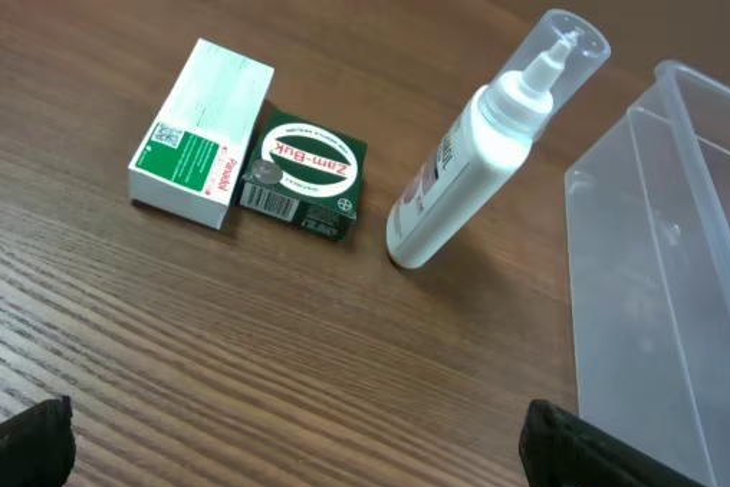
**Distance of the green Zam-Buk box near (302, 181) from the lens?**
About 10.0 in.

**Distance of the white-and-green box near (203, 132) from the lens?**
About 9.7 in.

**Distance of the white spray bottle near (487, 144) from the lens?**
About 7.9 in.

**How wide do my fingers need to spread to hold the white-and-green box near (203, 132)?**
I'd say 2.0 in.

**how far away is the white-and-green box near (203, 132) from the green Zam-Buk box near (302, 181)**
~2.3 in

